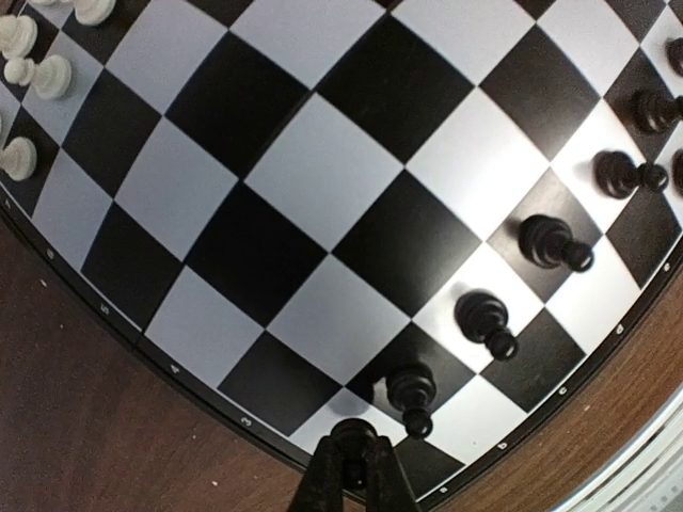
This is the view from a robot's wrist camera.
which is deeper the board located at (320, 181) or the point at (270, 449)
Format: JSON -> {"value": "point at (270, 449)"}
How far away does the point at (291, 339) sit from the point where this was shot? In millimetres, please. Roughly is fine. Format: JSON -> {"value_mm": 108}
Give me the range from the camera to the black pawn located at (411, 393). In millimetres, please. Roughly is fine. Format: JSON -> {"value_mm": 105}
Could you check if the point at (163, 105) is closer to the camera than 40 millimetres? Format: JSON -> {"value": false}
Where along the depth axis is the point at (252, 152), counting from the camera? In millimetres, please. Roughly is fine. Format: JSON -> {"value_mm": 93}
